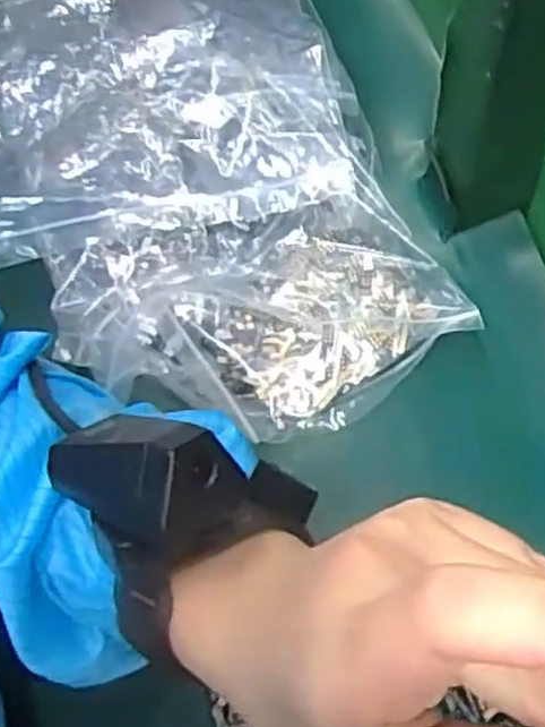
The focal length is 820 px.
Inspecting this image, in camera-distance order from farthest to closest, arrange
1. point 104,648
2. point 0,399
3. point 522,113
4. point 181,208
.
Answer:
point 181,208 > point 522,113 > point 0,399 > point 104,648

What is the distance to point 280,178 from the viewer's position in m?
0.42

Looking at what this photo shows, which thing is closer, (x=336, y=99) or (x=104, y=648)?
(x=104, y=648)

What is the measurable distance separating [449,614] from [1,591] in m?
0.18

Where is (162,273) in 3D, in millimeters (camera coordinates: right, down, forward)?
(-58, -48, 438)

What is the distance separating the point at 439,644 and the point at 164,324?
303 mm

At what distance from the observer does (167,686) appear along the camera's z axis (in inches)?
15.25

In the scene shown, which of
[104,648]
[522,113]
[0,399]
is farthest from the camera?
[522,113]

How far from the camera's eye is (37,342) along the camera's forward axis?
1.175 feet

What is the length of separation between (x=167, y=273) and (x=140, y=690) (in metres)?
0.20

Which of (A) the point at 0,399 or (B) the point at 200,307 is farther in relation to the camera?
(B) the point at 200,307

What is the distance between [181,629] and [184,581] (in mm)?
14

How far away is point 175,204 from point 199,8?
0.13m

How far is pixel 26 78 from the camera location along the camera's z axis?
447 millimetres

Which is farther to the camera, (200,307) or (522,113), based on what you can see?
(200,307)

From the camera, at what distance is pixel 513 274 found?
0.45 meters

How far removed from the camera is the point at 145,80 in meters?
0.44

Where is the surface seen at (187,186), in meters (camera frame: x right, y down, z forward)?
(-0.044, -0.092, 0.422)

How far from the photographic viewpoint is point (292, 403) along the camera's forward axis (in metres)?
0.43

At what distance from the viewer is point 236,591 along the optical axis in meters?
0.26

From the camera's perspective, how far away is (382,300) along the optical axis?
0.43 metres

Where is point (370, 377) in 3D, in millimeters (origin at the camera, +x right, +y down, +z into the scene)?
(52, 7, 428)

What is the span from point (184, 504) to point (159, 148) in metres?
0.25
